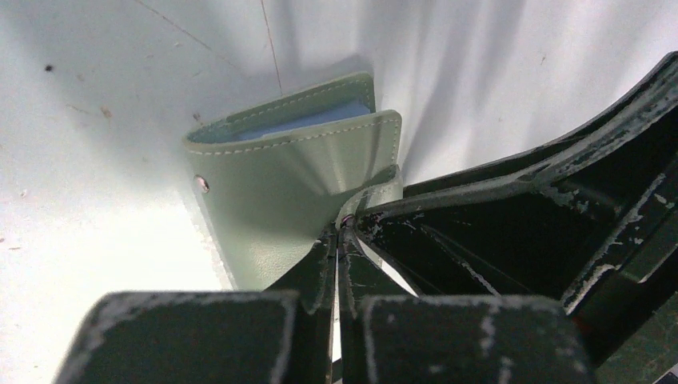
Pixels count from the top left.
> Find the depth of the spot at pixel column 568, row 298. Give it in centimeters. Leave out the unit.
8.8
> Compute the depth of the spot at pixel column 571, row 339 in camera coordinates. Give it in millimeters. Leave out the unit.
31
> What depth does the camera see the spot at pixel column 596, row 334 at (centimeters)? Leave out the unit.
9.2
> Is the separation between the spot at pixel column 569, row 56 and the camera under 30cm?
Yes.
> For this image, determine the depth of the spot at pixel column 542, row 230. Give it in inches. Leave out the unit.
3.9
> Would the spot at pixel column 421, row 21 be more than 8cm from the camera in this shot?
Yes.
